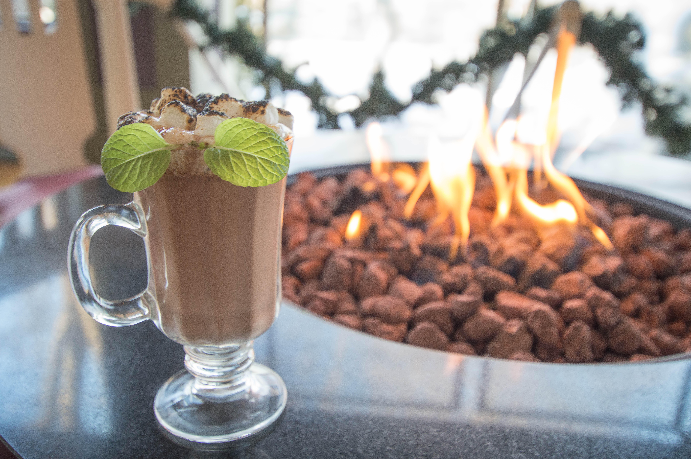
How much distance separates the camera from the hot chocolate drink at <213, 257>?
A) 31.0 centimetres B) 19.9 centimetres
A)
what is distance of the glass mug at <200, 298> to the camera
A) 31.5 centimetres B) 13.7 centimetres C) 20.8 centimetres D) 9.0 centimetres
A)
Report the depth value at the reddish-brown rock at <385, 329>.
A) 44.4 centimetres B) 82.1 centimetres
A)
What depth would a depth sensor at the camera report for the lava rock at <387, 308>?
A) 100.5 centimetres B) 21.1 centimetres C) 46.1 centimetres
C)
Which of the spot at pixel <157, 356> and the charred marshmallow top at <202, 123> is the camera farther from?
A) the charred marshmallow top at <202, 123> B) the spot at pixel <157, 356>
B)
